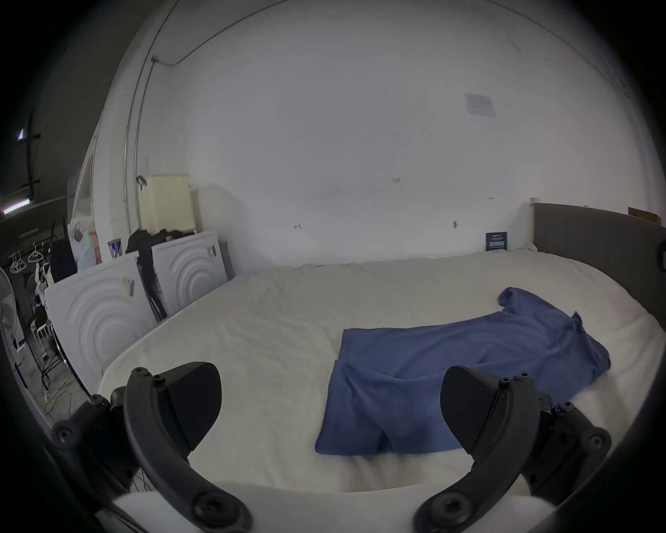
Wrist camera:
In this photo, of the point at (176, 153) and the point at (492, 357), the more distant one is the point at (176, 153).
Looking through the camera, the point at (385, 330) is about 473 mm away.
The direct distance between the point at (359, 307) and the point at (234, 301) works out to 545 mm.
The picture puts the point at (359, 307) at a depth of 617 mm.
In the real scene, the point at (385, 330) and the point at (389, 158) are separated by 977 mm, point to point.
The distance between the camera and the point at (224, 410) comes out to 274 mm.
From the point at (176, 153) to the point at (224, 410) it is 2125 mm.
